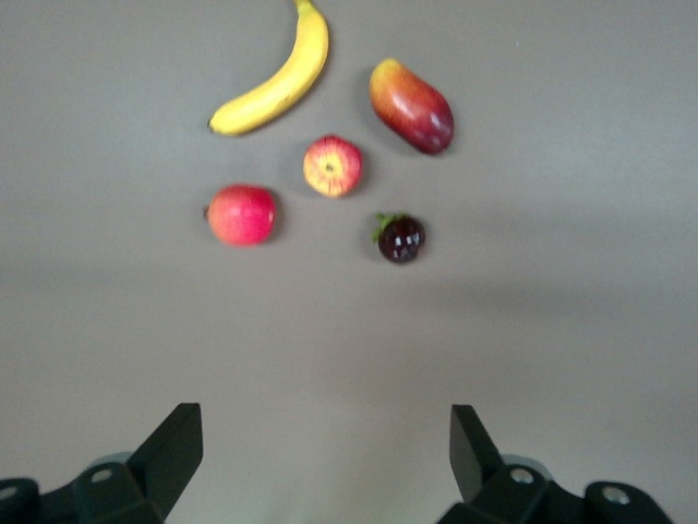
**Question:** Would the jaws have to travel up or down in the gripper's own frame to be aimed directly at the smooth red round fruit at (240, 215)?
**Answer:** Up

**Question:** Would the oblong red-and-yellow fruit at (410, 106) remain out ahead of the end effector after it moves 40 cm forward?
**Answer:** No

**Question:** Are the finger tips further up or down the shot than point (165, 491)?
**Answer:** Up

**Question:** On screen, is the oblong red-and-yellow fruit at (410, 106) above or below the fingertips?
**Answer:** Above

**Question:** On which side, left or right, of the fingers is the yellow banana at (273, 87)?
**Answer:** Left

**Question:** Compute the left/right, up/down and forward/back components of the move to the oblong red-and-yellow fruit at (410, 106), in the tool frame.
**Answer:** 7.4 cm to the right, 21.1 cm up, 32.0 cm forward

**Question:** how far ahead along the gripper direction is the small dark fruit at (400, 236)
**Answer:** 34.5 cm

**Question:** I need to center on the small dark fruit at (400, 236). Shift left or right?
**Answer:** Right

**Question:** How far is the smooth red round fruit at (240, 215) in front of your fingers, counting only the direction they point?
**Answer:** 33.4 cm

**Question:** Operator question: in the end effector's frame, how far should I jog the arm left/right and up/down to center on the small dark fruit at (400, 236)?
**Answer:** 6.7 cm to the right, 6.8 cm up

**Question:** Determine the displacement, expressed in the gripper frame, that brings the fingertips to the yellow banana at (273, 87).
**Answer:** 8.2 cm to the left, 23.9 cm up, 34.4 cm forward

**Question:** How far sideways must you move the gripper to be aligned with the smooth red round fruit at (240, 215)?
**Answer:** 12.0 cm to the left

